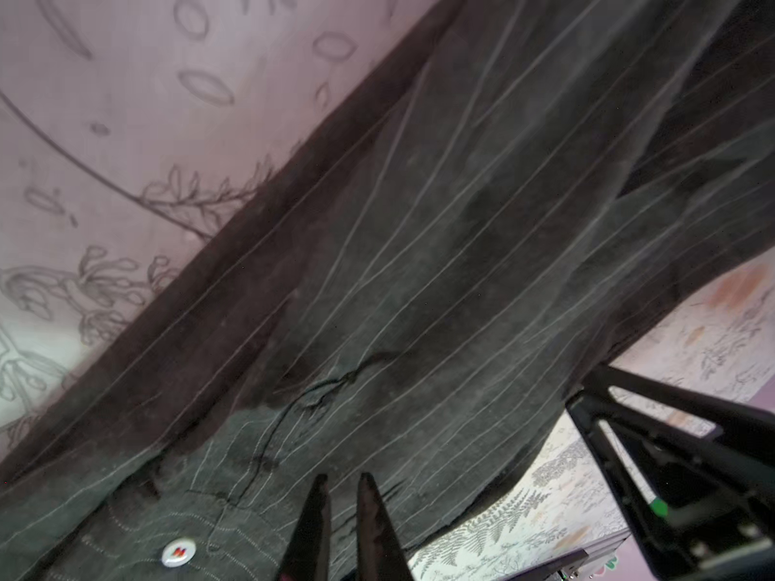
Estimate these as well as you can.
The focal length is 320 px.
1. To put the cloth seen at (x=570, y=154) where the white button seen at (x=180, y=549) is, should it go right or left in the photo?
left
2. To bring the cloth seen at (x=570, y=154) over to the white button seen at (x=180, y=549), does the robot need to move it down or up in the image?
down
